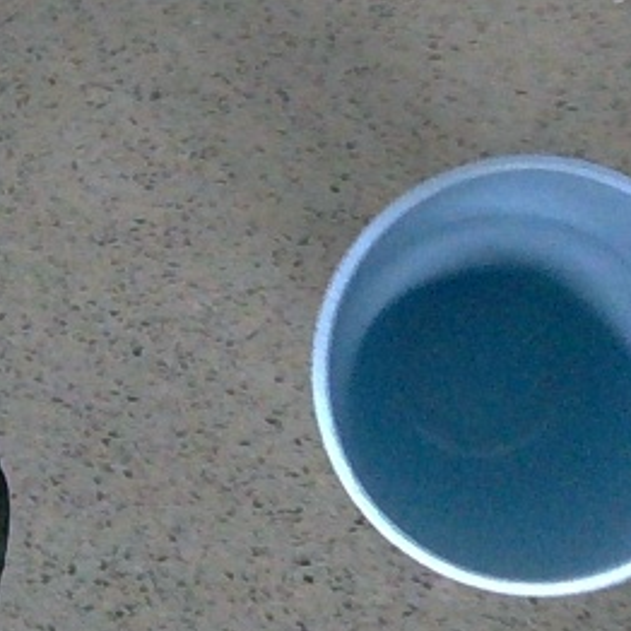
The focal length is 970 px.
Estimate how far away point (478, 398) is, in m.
0.27
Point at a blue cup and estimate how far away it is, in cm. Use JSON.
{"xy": [535, 348], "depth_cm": 27.0}
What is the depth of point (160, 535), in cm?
27.6
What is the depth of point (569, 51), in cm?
28.8
